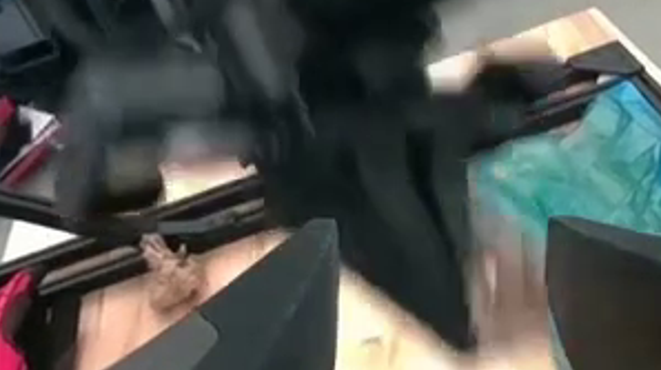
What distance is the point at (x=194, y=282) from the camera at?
Maybe 28.3in.
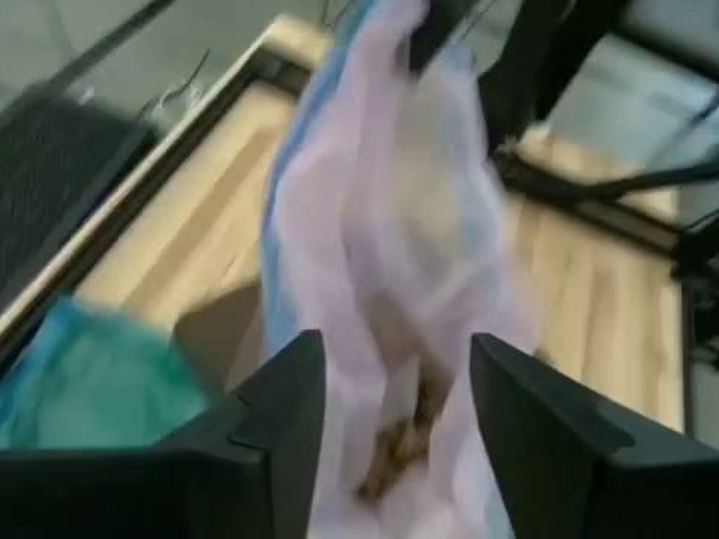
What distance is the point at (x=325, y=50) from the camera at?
Maybe 33.3in.
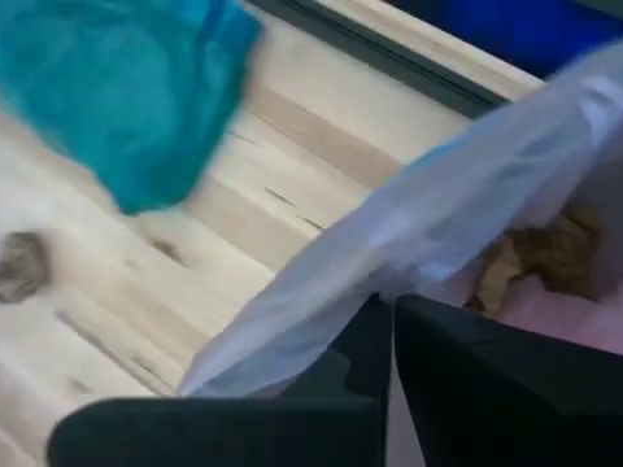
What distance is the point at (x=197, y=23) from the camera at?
Maybe 13.2in.
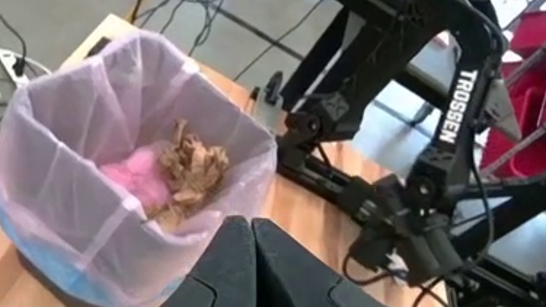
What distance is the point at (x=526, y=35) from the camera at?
Maybe 101.8in.
